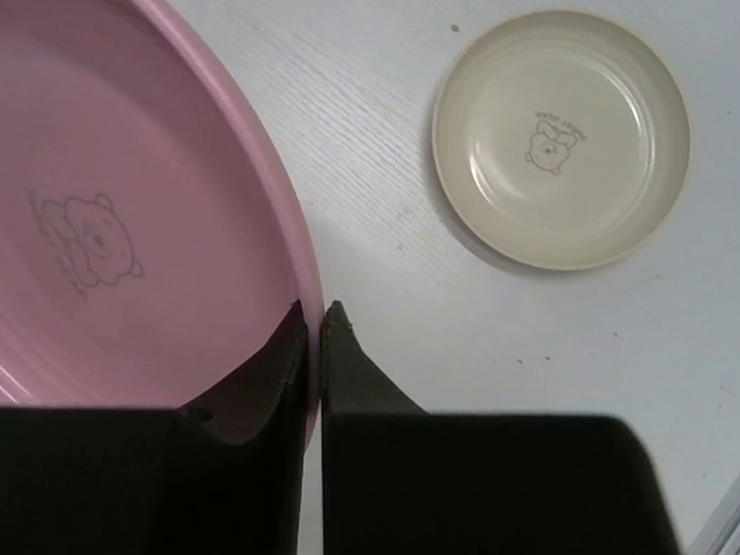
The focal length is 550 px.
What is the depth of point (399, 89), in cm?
43.2
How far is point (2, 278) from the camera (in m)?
0.216
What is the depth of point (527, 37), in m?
0.432
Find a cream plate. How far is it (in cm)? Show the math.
Pixel: (560, 141)
Opposite edges: (469, 48), (652, 231)
Apparent size = sqrt((652 - 469)^2 + (231 - 48)^2) = 259 px
Real size: about 20.3 cm
Depth = focal length * real size / apparent size = 550 * 20.3 / 259 = 43.1 cm
